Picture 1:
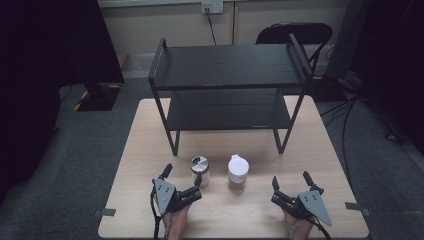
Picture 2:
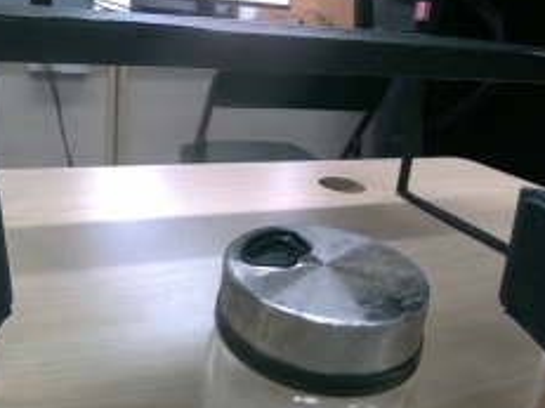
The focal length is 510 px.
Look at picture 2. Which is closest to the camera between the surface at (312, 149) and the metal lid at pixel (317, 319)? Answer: The metal lid at pixel (317, 319)
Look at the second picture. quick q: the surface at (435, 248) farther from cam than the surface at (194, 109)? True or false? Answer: False
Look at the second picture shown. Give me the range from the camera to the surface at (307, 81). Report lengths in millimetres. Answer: 1249 mm
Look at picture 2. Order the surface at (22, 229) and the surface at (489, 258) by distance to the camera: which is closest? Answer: The surface at (22, 229)
